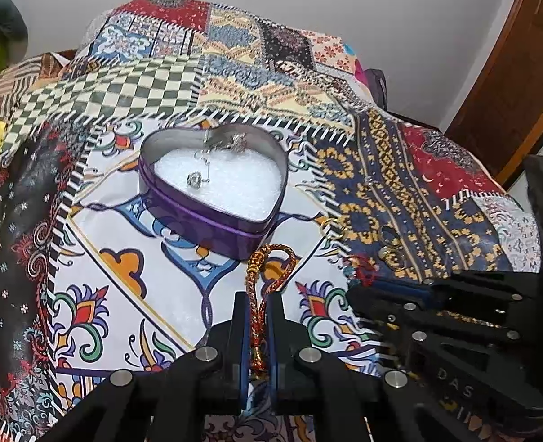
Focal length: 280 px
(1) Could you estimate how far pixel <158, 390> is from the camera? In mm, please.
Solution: ~62 mm
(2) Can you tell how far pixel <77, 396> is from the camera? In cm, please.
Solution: ~9.4 cm
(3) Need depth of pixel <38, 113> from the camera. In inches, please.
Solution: ~8.9 in
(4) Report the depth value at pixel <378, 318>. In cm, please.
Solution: ~14.7 cm
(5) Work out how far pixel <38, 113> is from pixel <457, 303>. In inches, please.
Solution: ~17.5 in
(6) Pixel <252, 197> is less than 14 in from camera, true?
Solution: yep
